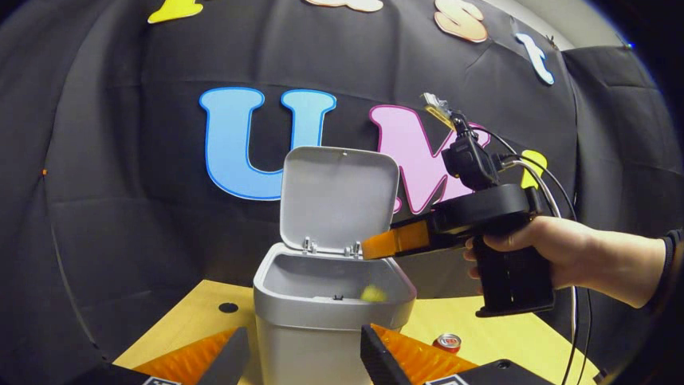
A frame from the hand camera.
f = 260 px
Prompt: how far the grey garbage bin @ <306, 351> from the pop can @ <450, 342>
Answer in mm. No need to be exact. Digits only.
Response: 327

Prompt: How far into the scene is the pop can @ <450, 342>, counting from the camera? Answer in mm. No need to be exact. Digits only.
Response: 401

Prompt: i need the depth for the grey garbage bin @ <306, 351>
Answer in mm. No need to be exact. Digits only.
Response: 260

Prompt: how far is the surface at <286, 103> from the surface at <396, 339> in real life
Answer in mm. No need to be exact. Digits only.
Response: 569

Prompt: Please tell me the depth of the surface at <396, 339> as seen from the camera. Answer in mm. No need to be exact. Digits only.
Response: 114

